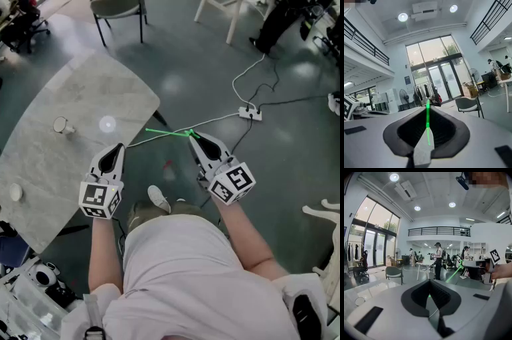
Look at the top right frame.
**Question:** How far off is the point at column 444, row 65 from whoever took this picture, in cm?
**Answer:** 423.2 centimeters

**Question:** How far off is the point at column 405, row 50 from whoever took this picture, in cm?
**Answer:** 410.0 centimeters

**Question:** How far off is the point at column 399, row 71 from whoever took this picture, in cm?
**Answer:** 391.1 centimeters

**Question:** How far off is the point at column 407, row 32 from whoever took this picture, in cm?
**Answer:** 386.3 centimeters

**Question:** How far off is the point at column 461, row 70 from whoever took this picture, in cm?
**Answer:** 414.3 centimeters

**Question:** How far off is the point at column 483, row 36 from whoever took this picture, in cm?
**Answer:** 300.1 centimeters

